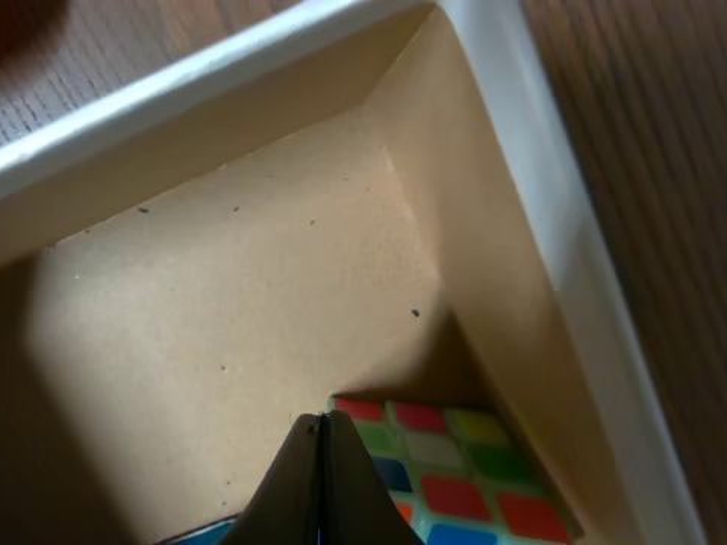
For pixel x=243, y=173 and pixel x=694, y=358, which is farther from the camera? Tell me briefly. -> Farther: pixel x=694, y=358
Distance, the container located at x=249, y=303 to pixel x=603, y=150? Answer in a sentence. -> The distance is about 0.121 m.
Camera-to-container located at x=249, y=303 range? Tell me briefly. -> Roughly 0.155 m.
